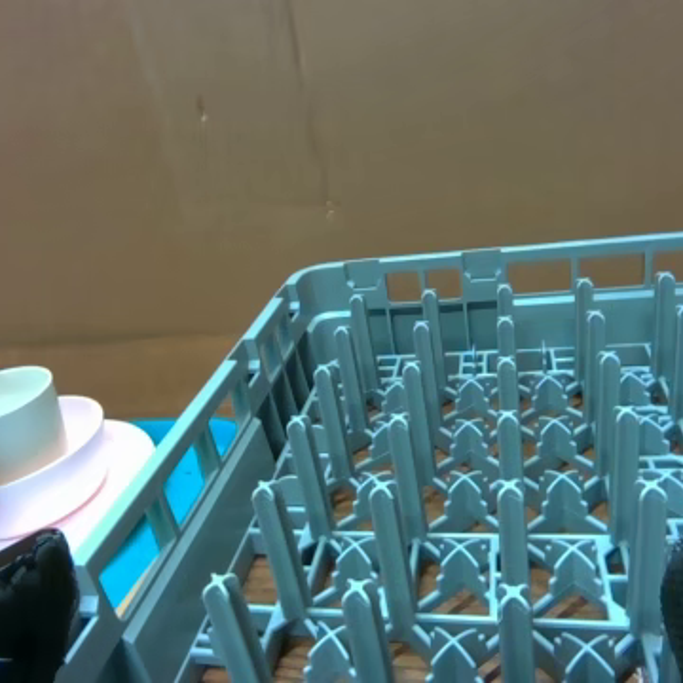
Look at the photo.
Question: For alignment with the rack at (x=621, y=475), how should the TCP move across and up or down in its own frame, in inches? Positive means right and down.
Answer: +4.7, +4.3

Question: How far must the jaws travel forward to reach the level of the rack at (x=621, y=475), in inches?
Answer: 6.6

